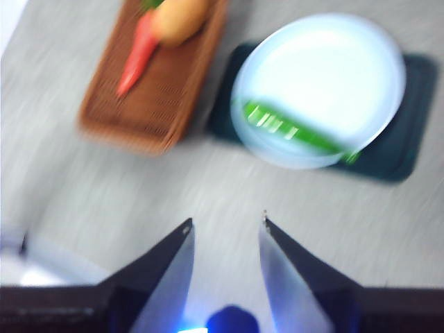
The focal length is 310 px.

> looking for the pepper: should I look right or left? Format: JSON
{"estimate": "right"}
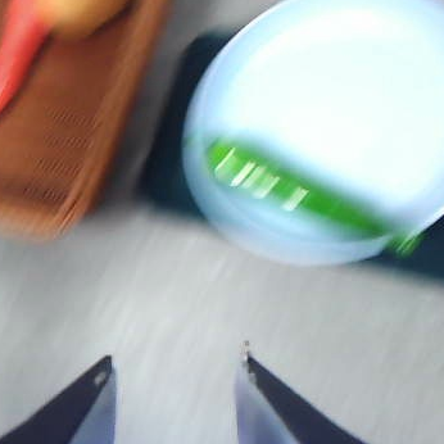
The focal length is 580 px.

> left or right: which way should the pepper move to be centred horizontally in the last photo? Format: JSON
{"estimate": "left"}
